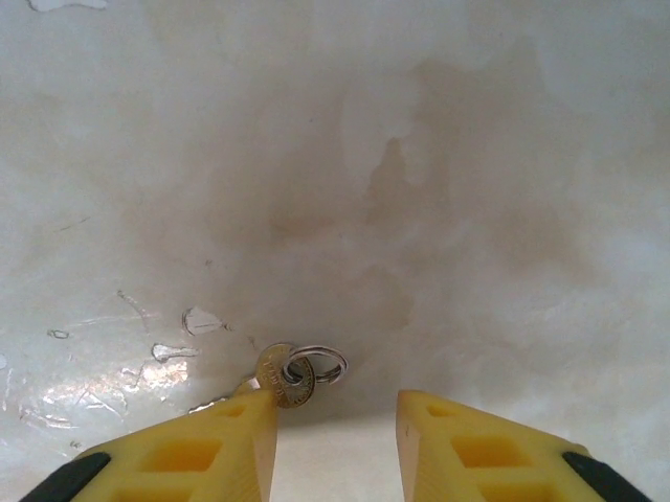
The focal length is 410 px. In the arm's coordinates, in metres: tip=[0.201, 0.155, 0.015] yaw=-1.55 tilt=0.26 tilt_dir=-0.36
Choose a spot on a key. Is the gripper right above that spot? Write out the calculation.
Key: pixel (280, 380)
Where the gripper would land: (333, 387)
Error right in the picture ≈ -0.013 m
Error up in the picture ≈ 0.003 m
Picture right, in the arm's axes = (cos(yaw), sin(yaw)) = (cos(-1.55), sin(-1.55)) = (0.021, -1.000)
Picture up, in the arm's axes = (-sin(yaw), cos(yaw)) = (1.000, 0.021)
Move = error right * picture right + error up * picture up = -0.013 * (0.021, -1.000) + 0.003 * (1.000, 0.021) = (0.003, 0.013) m
Goal = tip + move = (0.201, 0.155) + (0.003, 0.013) = (0.204, 0.168) m
Length of the move = sqrt(0.003^2 + 0.013^2) = 0.013 m
Lined up (within 0.02 m)? 0.013 < 0.02, so yes
